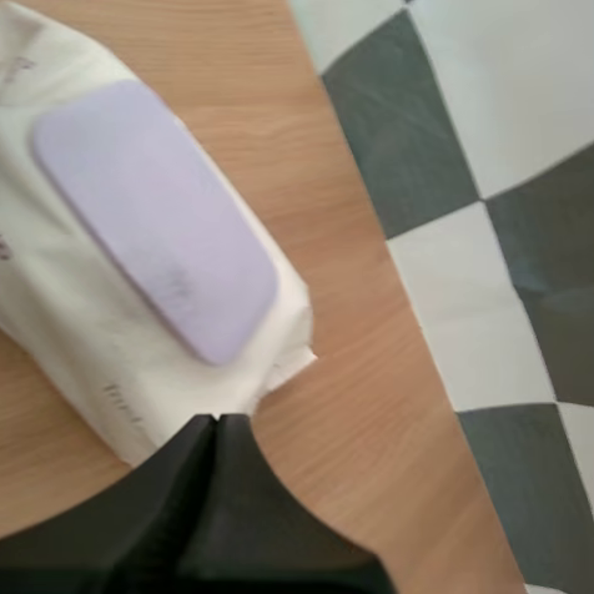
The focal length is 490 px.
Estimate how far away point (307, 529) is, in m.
0.06
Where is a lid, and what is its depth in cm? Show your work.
Position in the image: (155, 214)
Opposite edges: (74, 102), (255, 329)
Apparent size = sqrt((255 - 74)^2 + (329 - 102)^2) = 290 px
Actual size ≈ 11.6 cm
Depth = focal length * actual size / apparent size = 490 * 11.6 / 290 = 19.6 cm
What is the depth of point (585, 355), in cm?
31.3
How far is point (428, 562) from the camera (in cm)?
34.7
